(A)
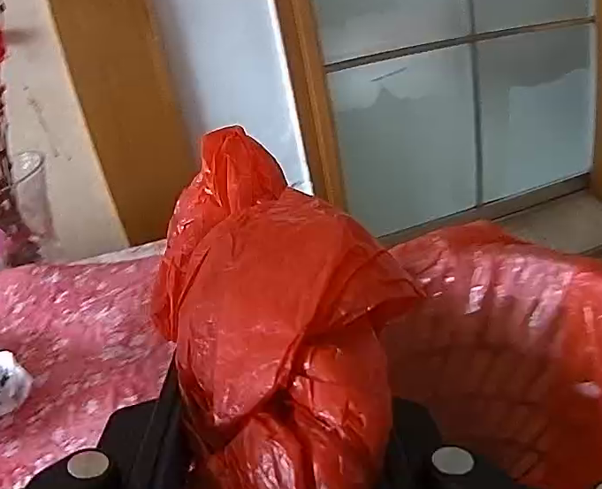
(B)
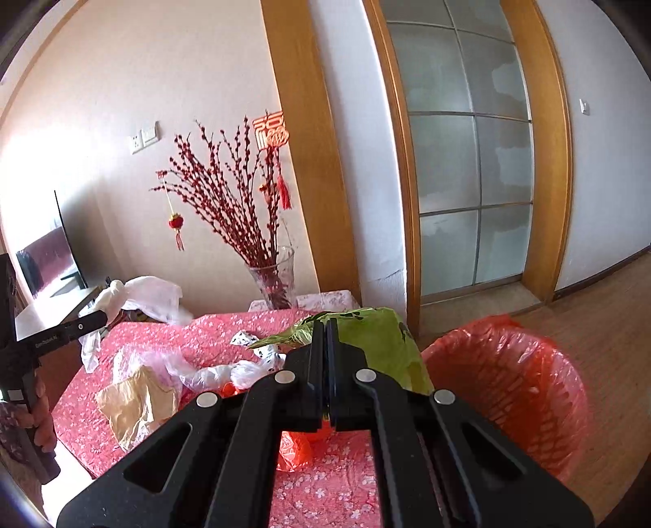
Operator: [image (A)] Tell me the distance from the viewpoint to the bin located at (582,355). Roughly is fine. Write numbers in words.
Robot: Thirty-three centimetres
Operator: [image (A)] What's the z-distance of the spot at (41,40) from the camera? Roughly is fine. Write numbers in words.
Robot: Eighty centimetres
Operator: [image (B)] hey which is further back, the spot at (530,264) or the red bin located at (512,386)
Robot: The spot at (530,264)
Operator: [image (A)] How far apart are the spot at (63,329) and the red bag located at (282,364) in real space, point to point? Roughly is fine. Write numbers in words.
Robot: Thirty-four centimetres
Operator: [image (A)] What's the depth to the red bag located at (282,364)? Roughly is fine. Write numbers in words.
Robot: Nine centimetres
